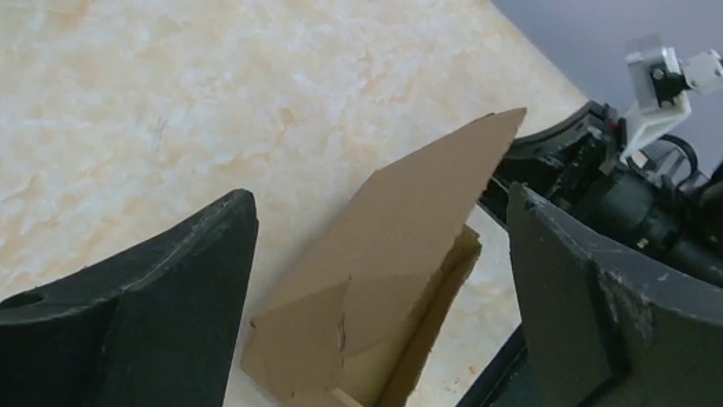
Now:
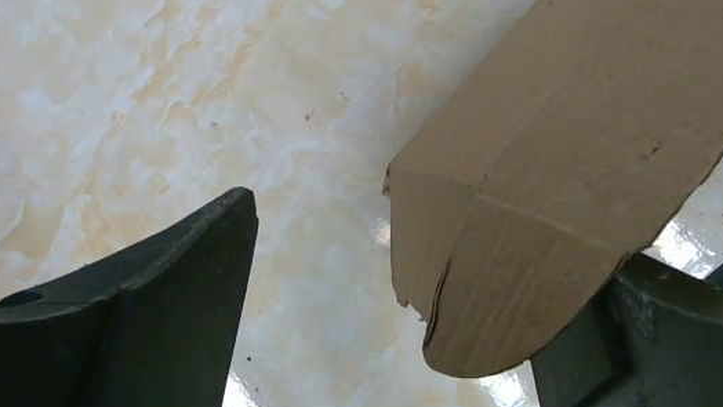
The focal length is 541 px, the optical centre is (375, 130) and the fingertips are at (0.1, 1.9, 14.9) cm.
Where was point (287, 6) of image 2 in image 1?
[143, 205]
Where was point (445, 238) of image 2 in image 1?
[331, 314]
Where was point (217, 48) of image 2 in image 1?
[74, 230]
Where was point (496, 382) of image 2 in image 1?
out of view
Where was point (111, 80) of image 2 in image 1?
out of view
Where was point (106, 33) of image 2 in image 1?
out of view
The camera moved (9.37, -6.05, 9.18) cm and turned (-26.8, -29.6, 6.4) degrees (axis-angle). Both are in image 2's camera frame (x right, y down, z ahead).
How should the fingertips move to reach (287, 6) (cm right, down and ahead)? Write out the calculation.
Match in image 1: (143, 205)
Lens distortion: small
Corrected for the turn = (143, 205) rotated by (26.8, 29.6, -6.4) degrees = (432, -47)
Parallax in x = 432 − 287 = 145 px
Pixels from centre = 432 − 375 = 57 px
Depth = (focal length × move right − pixels from centre × move ahead) / parallax = (541 × 9.37 − 57 × 9.18) / 145 = (5069.17 − 523.26) / 145 = 4545.91 / 145 = 31.4 cm
Right of the camera = (x − centre x) × depth / focal length = (287 − 375) × 31.4 / 541 = -5.1 cm
Down from the camera = (y − centre y) × depth / focal length = (6 − 130) × 31.4 / 541 = -7.2 cm
Offset = (right, down, depth) − fingertips = (-5.1, -7.2, 31.4) − (0.1, 1.9, 14.9) = (-5.2, -9.1, 16.5) cm
Would the fingertips close on that exact spot? no
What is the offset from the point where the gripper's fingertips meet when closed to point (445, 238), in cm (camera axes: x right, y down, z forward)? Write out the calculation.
Match in image 1: (331, 314)
Lens distortion: small
Corrected for the turn = (331, 314) rotated by (26.8, 29.6, -6.4) degrees = (635, 41)
Parallax in y = 41 − 238 = -197 px
Pixels from centre = 41 − 130 = -89 px
Depth = (focal length × move down − pixels from centre × move ahead) / parallax = (541 × (-6.05) − (-89) × 9.18) / (-197) = (-3273.05 − (-817.02)) / (-197) = -2456.03 / (-197) = 12.5 cm
Right of the camera = (x − centre x) × depth / focal length = (445 − 375) × 12.5 / 541 = 1.6 cm
Down from the camera = (y − centre y) × depth / focal length = (238 − 130) × 12.5 / 541 = 2.5 cm
Offset = (right, down, depth) − fingertips = (1.6, 2.5, 12.5) − (0.1, 1.9, 14.9) = (1.5, 0.6, -2.4) cm
Would the fingertips close on that exact spot? maybe
